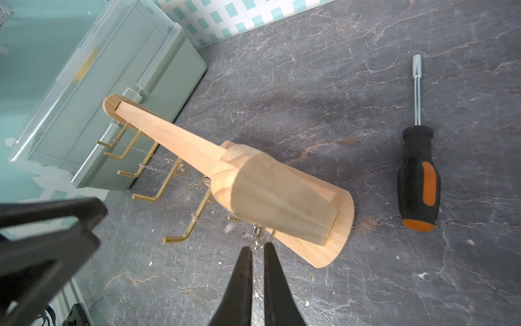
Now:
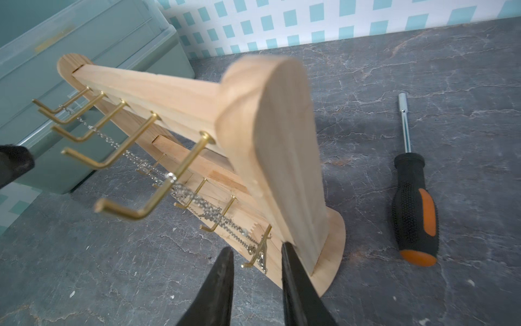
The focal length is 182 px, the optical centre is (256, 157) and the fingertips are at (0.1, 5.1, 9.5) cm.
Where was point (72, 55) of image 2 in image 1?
[111, 97]
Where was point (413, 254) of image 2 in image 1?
[413, 223]
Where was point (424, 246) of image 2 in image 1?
[423, 216]
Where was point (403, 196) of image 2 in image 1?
[407, 171]
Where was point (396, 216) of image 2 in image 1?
[400, 189]
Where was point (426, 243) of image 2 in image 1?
[424, 213]
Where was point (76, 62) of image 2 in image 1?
[115, 101]
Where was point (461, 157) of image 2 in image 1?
[477, 120]
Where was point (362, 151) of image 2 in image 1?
[372, 125]
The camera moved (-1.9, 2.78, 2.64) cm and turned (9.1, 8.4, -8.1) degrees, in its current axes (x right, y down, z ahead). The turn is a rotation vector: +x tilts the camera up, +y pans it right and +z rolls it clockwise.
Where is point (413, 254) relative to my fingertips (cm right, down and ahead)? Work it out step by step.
In image 1: (413, 223)
Lens distortion: small
Without the rotation = (413, 223) rotated by (-9.1, -8.4, 8.1) degrees = (369, 268)
Shift in x = 369 - 413 = -44 px
Pixels from centre = 369 - 256 = 113 px
Depth = (focal length * move right - pixels from centre * move ahead) / shift = (182 * (-1.9) - 113 * 2.64) / (-44) = (-345.8 - 298.32) / (-44) = -644.12 / (-44) = 14.6 cm
Right of the camera ~ 12.7 cm
Down from the camera ~ 7.3 cm
Offset = (right, down, depth) - fingertips = (12.7, 7.3, 14.6) - (0.1, 5.1, 9.5) = (12.6, 2.2, 5.1) cm
Would the fingertips close on that exact spot? no
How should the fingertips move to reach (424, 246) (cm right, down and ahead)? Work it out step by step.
In image 1: (423, 216)
Lens distortion: small
Without the rotation = (423, 216) rotated by (-9.1, -8.4, 8.1) degrees = (378, 262)
Shift in x = 378 - 424 = -46 px
Pixels from centre = 378 - 256 = 122 px
Depth = (focal length * move right - pixels from centre * move ahead) / shift = (182 * (-1.9) - 122 * 2.64) / (-46) = (-345.8 - 322.08) / (-46) = -667.88 / (-46) = 14.5 cm
Right of the camera ~ 13.5 cm
Down from the camera ~ 6.6 cm
Offset = (right, down, depth) - fingertips = (13.5, 6.6, 14.5) - (0.1, 5.1, 9.5) = (13.4, 1.5, 5.0) cm
Would the fingertips close on that exact spot? no
